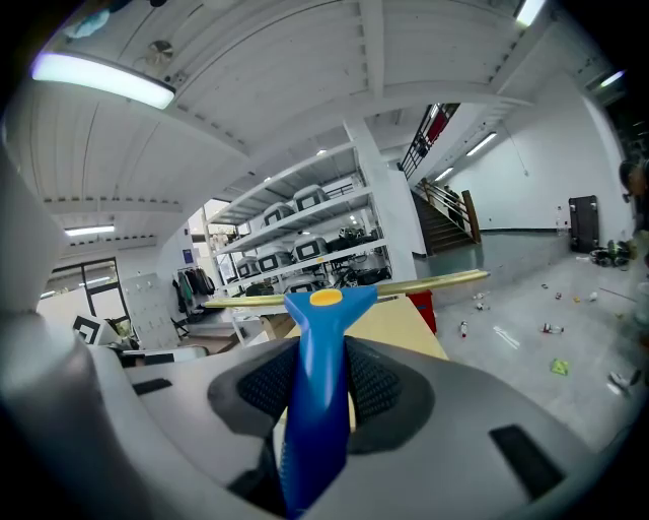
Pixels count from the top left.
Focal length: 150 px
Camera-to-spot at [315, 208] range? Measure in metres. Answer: 1.2
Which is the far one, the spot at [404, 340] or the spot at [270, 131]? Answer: spot at [270, 131]
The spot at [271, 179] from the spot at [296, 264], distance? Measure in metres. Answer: 0.8
